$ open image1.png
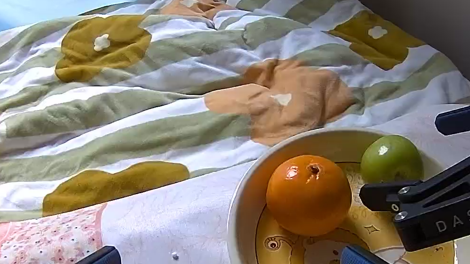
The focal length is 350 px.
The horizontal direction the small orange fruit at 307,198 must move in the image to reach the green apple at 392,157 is right.
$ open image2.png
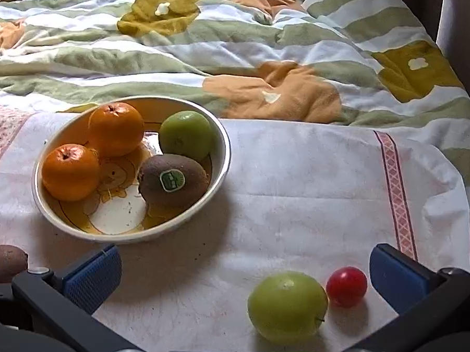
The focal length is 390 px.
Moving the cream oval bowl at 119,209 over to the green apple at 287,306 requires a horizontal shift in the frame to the right.
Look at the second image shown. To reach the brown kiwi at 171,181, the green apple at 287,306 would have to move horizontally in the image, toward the left.
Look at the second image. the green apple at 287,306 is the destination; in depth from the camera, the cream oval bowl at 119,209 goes closer
